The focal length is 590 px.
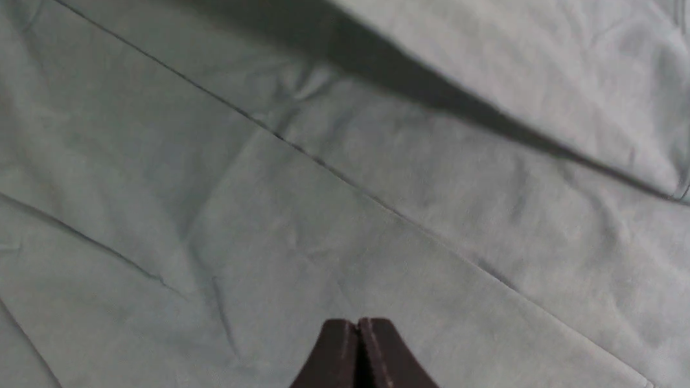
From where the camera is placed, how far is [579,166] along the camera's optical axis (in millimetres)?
329

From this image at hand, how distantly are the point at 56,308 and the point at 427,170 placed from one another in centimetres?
21.5

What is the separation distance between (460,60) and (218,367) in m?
0.217

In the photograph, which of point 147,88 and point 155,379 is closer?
point 155,379

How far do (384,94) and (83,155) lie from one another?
172 millimetres

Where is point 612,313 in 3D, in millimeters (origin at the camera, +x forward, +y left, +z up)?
(314, -142, -64)

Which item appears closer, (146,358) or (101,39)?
(146,358)

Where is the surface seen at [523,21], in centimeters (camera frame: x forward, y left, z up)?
(34.3, -10.2, 9.9)

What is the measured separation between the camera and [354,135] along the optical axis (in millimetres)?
331

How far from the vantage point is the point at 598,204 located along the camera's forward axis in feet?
1.066

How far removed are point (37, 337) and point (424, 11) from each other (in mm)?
279

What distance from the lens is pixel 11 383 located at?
30.9 centimetres

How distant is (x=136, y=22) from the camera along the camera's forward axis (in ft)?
1.114

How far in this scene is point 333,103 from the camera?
33.4 centimetres

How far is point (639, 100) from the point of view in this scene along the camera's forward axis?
336 mm

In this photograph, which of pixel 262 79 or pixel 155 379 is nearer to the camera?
pixel 155 379

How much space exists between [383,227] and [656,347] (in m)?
0.157

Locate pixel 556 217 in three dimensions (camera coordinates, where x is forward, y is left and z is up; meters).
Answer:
(0.324, -0.116, -0.013)

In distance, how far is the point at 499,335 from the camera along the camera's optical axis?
0.312 meters

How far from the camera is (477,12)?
0.344 metres

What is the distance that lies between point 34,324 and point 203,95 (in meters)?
0.154
